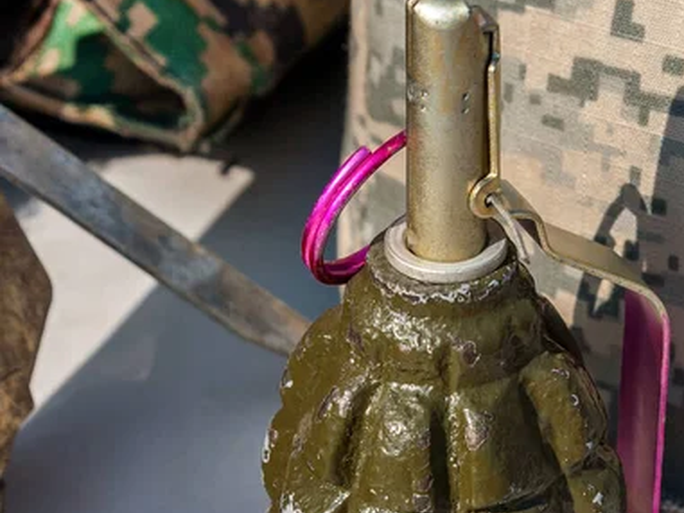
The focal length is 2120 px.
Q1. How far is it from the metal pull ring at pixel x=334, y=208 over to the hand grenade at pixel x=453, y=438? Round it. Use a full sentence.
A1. distance from the metal pull ring at pixel x=334, y=208 to the hand grenade at pixel x=453, y=438 is roughly 4 cm

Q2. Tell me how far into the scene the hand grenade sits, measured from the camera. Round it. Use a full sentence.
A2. Along the camera's viewing axis, the hand grenade is 32 cm out.

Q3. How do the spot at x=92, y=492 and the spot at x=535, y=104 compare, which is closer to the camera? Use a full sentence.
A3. In the comparison between the spot at x=92, y=492 and the spot at x=535, y=104, the closer to the camera is the spot at x=535, y=104.

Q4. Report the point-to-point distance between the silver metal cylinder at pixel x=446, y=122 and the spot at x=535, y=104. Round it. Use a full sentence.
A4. The Euclidean distance from the silver metal cylinder at pixel x=446, y=122 to the spot at x=535, y=104 measures 6 cm.

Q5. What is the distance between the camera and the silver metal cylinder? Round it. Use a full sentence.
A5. The silver metal cylinder lies at roughly 31 cm from the camera.

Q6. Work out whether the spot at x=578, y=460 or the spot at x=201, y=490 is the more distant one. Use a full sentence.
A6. Of the spot at x=578, y=460 and the spot at x=201, y=490, the camera is farther from the spot at x=201, y=490.

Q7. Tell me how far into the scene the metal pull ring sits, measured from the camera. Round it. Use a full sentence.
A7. As far as I can tell, the metal pull ring is 33 cm from the camera.

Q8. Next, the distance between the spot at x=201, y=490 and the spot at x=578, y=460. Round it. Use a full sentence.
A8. The real-world distance between the spot at x=201, y=490 and the spot at x=578, y=460 is approximately 13 cm.

